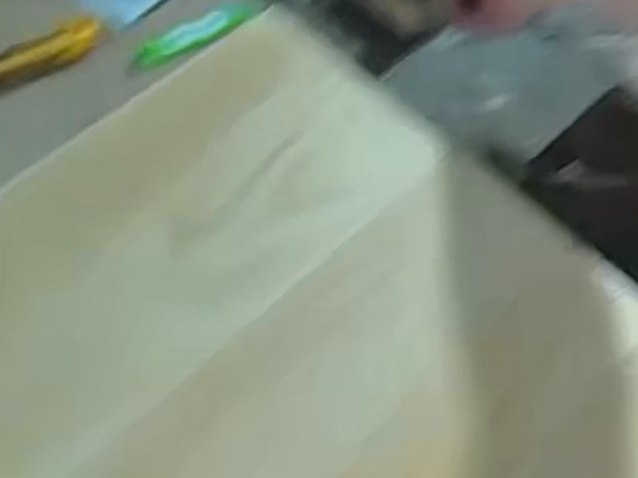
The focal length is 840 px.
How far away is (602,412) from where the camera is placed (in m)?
0.53

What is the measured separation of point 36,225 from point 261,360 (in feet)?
0.56

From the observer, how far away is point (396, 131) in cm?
61.8

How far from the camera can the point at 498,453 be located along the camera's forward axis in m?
0.54

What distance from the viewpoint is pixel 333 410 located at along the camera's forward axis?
1.803 feet

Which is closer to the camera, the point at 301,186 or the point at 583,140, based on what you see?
the point at 301,186

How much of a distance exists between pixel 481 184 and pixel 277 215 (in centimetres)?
14.6

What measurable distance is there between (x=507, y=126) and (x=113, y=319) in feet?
3.50

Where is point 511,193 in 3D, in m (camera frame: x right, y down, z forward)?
(0.137, -0.033, 0.589)

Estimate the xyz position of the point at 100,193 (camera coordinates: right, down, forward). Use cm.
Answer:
(-14.6, -3.1, 58.8)

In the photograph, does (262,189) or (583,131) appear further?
(583,131)

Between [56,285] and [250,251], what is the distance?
0.12 meters

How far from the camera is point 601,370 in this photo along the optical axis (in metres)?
0.54

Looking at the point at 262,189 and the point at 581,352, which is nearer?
the point at 581,352

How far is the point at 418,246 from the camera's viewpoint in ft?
1.90

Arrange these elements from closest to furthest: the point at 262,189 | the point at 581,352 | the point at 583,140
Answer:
the point at 581,352
the point at 262,189
the point at 583,140

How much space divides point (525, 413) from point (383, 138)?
8.69 inches

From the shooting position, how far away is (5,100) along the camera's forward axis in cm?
70.2

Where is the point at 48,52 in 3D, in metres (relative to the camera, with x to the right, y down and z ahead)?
(-0.211, -0.147, 0.685)

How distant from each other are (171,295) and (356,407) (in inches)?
5.54

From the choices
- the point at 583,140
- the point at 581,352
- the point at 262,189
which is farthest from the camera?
the point at 583,140

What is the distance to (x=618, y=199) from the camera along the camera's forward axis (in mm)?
855

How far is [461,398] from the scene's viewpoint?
0.55 meters
